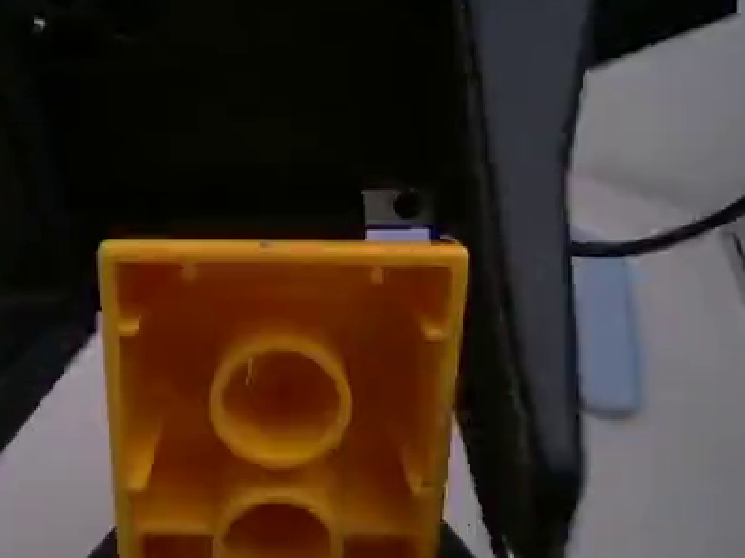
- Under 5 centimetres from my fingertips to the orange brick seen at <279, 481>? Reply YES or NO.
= YES
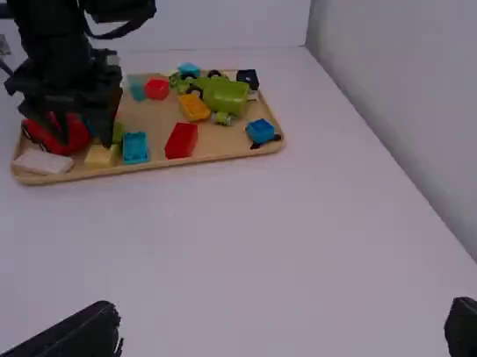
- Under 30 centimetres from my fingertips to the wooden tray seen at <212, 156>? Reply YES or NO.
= NO
